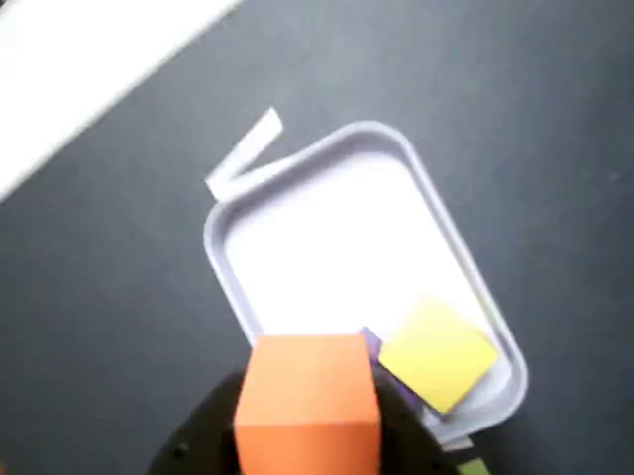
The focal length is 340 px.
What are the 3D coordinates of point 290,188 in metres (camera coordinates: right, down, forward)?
(-0.016, -0.035, 0.225)

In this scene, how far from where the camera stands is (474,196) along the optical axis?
20.6 centimetres

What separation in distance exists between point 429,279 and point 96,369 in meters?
0.248

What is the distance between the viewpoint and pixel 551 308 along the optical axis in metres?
0.199

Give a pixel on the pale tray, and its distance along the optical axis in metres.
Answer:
[223, 237], 0.235 metres

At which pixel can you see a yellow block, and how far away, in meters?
[438, 354], 0.172 meters

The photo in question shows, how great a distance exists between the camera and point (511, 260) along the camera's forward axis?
0.203m

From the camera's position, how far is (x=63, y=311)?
259 millimetres

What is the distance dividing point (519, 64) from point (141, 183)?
0.833ft

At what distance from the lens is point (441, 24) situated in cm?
19.9

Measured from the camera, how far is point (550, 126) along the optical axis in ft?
0.650

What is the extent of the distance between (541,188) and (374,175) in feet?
0.313

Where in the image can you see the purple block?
[369, 341]

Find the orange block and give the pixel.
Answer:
(310, 396)

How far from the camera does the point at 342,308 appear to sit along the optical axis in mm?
221

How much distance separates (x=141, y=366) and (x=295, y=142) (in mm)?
195

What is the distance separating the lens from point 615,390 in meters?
0.193

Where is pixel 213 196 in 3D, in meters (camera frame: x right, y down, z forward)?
(-0.071, -0.032, 0.240)
